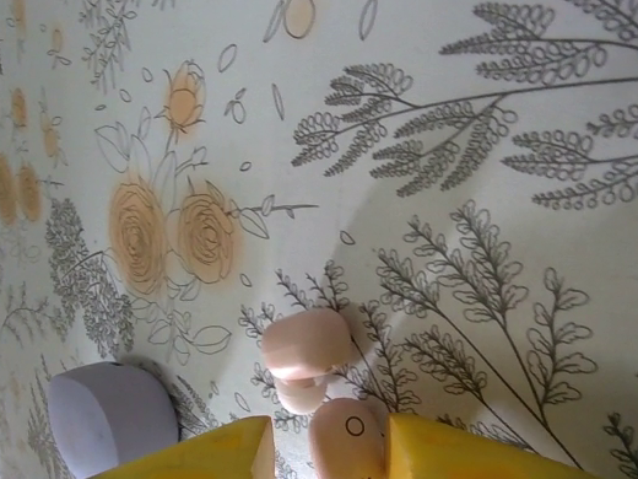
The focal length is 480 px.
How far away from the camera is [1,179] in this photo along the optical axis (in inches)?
10.30

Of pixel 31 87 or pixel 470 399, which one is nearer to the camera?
pixel 470 399

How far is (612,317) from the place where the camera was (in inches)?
2.77

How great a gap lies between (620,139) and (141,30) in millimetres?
135

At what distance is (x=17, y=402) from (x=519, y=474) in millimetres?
336

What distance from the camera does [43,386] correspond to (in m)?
0.26

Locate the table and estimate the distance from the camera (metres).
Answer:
(541, 144), 0.074 metres

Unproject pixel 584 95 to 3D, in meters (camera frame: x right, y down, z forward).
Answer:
(0.039, -0.021, 0.069)

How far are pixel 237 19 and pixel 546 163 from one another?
0.08m

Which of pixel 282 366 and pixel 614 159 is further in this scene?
pixel 282 366

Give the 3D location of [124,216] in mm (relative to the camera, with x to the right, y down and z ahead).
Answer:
(-69, -8, 170)

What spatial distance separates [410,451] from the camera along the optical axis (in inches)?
2.85

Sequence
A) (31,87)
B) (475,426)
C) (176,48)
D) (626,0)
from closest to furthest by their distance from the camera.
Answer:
(626,0) → (475,426) → (176,48) → (31,87)

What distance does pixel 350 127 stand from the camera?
0.10 metres

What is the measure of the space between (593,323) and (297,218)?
64mm

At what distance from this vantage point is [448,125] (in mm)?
84

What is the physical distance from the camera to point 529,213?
7.7cm

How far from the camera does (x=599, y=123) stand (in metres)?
0.07
